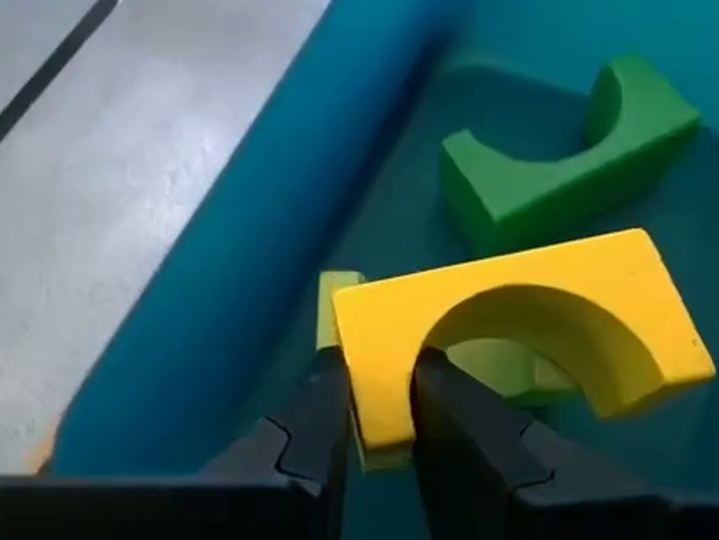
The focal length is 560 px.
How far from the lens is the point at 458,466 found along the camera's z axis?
0.245 feet

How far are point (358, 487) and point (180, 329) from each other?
0.068 meters

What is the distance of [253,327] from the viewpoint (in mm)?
139

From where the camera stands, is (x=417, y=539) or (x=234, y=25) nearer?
(x=417, y=539)

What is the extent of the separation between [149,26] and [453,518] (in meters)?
1.670

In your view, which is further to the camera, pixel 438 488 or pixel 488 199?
pixel 488 199

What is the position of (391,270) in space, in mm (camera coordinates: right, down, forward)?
(9, 0, 170)

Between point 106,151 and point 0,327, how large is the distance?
478 mm

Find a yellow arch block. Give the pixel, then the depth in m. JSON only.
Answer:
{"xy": [517, 274], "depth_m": 0.104}

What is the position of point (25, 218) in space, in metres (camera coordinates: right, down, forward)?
(-0.798, -0.122, 1.271)

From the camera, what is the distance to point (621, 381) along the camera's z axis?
109mm

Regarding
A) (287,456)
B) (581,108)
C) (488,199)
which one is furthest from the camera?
(581,108)

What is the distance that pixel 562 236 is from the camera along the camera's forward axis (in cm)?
16.5

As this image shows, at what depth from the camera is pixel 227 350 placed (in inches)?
5.13

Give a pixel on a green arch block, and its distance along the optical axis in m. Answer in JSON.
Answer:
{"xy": [562, 192], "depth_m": 0.148}

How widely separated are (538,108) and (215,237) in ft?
0.388

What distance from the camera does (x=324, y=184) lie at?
0.148 metres

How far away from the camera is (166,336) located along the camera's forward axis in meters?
0.110

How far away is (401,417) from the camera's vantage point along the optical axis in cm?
9.3
